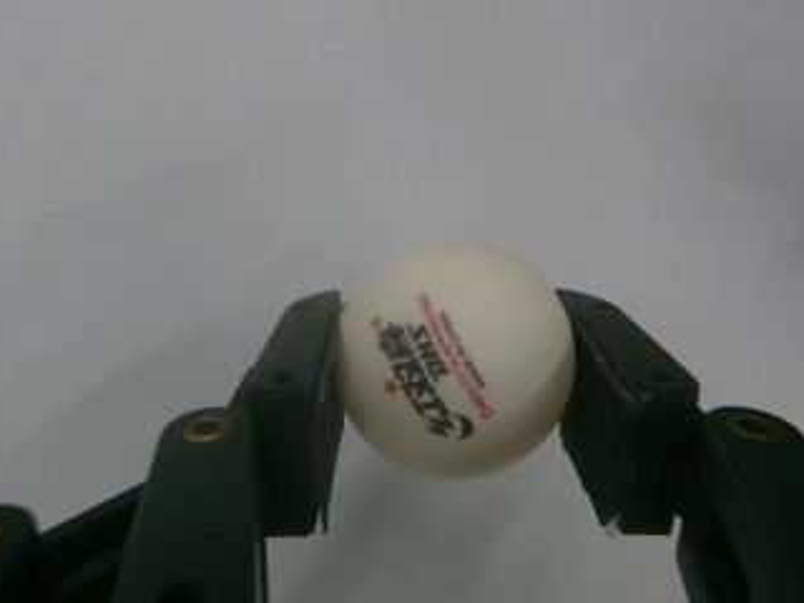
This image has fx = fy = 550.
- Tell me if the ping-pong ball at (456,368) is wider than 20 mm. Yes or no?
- yes
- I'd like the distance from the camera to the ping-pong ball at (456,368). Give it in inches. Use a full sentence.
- The ping-pong ball at (456,368) lies at roughly 2.7 in from the camera.
